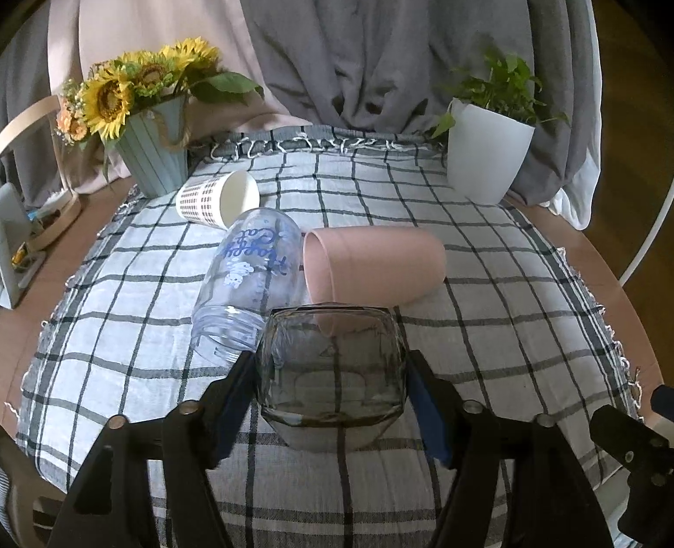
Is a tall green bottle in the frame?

No.

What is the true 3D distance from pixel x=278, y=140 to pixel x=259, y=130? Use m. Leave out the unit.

0.055

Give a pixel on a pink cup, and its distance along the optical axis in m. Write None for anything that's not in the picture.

x=377, y=264, 0.187 m

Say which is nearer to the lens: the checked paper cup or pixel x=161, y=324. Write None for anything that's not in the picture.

pixel x=161, y=324

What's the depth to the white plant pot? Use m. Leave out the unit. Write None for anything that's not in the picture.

0.331

